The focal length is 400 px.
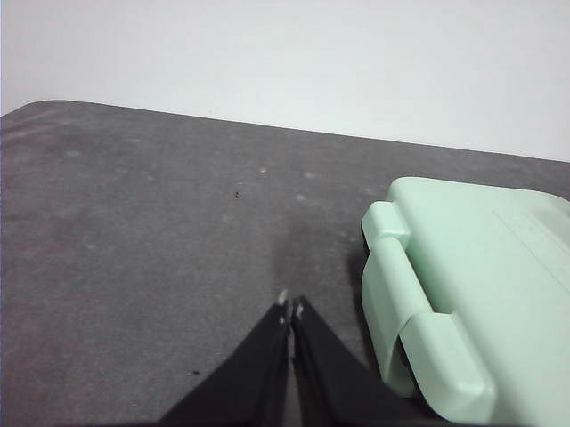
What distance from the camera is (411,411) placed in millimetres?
68

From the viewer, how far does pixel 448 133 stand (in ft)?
2.40

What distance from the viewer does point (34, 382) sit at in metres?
0.23

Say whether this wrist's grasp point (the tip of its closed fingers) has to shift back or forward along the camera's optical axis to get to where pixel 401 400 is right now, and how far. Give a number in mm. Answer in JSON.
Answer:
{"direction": "back", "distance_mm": 52}

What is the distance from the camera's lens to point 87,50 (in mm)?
633

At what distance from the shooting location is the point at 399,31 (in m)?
0.64

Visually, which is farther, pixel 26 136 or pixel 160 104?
pixel 160 104

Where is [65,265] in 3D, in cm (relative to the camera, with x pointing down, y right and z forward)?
(4.1, -17.8, 32.0)

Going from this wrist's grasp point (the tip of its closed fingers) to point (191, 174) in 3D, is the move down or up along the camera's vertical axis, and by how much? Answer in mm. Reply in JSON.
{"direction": "up", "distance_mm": 77}

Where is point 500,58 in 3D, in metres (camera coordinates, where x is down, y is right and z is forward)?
(-0.255, 0.342, 0.665)

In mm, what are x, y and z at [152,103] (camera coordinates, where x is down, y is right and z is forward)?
(-185, -233, 680)

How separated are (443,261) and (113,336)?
0.22m

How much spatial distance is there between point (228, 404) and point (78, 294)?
0.27m

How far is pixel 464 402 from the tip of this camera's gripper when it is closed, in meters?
0.10

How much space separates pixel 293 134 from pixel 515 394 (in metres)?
0.56

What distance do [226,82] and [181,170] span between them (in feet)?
0.77

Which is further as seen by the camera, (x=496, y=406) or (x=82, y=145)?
(x=82, y=145)

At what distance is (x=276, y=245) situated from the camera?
1.263 feet

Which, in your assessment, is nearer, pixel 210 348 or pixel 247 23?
pixel 210 348

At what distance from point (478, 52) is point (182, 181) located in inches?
20.46

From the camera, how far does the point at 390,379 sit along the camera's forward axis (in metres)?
0.24

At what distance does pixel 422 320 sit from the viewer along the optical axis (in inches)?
8.27

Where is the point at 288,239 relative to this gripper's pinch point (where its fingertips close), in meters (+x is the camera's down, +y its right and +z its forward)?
(-0.004, -0.005, 0.276)

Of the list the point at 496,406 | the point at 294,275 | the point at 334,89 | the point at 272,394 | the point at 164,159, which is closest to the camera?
the point at 272,394

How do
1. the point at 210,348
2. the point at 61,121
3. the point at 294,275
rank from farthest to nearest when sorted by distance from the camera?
the point at 61,121
the point at 294,275
the point at 210,348

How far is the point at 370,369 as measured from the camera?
0.897 feet

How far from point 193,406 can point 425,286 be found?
204 millimetres
